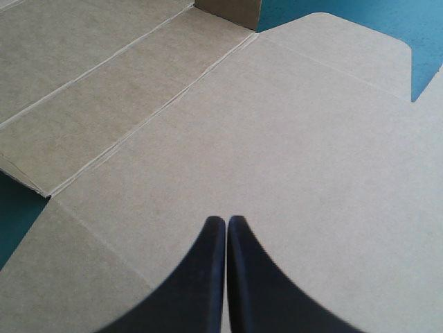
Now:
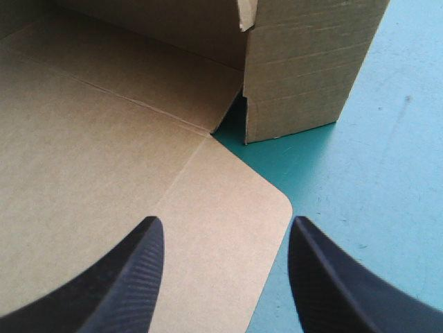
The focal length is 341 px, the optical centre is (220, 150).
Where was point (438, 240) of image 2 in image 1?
out of view
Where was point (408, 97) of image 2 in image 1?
out of view
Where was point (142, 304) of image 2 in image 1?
on the gripper
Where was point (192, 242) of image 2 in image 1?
hidden
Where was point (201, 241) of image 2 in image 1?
hidden
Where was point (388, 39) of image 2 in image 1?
out of view
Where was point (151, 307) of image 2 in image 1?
on the gripper
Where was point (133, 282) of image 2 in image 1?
on the gripper
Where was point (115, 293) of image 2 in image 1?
on the gripper
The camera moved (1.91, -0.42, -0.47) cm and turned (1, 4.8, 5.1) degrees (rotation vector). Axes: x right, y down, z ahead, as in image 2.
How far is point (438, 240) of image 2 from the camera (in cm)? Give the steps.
Same point in image 1: out of view, so can't triangulate
Estimated depth ≈ 26.8 cm
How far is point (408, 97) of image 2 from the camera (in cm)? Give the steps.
Same point in image 1: out of view, so can't triangulate
Estimated depth ≈ 36.6 cm
